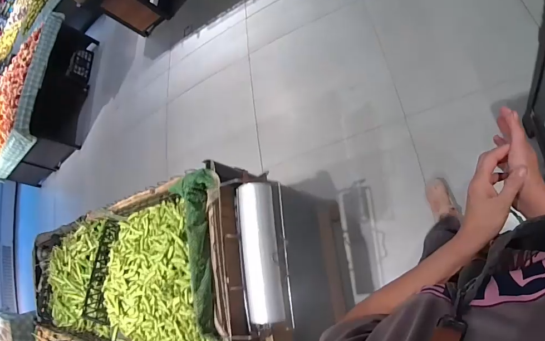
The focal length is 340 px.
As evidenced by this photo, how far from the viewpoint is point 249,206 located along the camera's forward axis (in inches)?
35.21

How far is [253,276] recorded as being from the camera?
834 millimetres

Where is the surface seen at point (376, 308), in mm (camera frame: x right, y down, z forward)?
(124, 171, 385)

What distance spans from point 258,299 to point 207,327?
0.153 metres

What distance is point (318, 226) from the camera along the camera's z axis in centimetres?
135.8

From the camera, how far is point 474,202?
0.354m

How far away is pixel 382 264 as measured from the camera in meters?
1.416

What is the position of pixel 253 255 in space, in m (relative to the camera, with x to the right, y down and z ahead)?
(-0.051, 0.211, 0.844)

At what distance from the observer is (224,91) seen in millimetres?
2262

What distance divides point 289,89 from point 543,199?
1721mm

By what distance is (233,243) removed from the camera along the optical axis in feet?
2.900

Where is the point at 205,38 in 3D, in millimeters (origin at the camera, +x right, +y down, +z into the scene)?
(-552, -1025, 2525)

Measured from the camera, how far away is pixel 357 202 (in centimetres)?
157.1

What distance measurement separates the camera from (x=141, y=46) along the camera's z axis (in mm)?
3203
